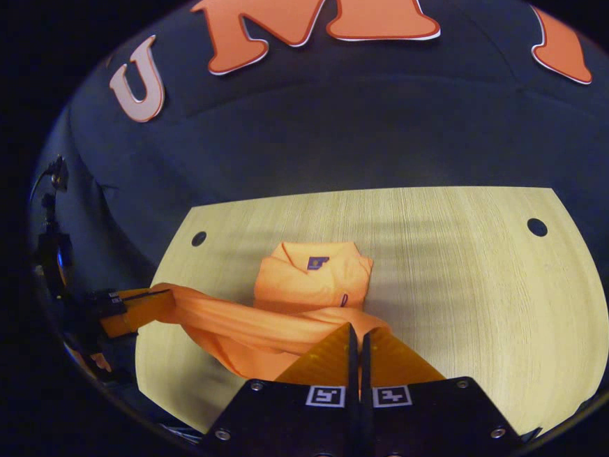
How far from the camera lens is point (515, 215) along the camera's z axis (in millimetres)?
319

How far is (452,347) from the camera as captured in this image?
0.714 feet

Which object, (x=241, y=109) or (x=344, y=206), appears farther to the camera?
(x=344, y=206)

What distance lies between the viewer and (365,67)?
9.36 inches

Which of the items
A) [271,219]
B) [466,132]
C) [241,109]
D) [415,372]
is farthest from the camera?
[271,219]

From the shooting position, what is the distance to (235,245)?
527mm

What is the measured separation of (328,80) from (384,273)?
373 millimetres

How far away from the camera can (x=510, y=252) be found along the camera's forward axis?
0.28 metres

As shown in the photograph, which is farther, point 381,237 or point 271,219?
point 271,219

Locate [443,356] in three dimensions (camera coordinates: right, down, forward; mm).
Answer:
(176, 202, 213)

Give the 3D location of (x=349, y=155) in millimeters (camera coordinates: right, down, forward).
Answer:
(86, -167, 424)

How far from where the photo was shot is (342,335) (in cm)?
12.2

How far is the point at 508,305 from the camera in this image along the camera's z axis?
0.22m

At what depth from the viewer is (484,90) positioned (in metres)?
0.19

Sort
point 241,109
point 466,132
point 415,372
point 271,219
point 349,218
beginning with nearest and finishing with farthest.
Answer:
point 415,372, point 466,132, point 241,109, point 349,218, point 271,219

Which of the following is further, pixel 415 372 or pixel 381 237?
pixel 381 237

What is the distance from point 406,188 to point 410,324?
13.98 inches

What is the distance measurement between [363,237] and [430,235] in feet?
0.43

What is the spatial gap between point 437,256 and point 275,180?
0.41m

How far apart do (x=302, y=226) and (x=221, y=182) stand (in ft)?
0.90

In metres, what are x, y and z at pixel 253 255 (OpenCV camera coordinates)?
(-0.114, 0.066, 0.482)

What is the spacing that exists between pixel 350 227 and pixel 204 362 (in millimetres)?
434

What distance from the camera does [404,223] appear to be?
1.368 ft
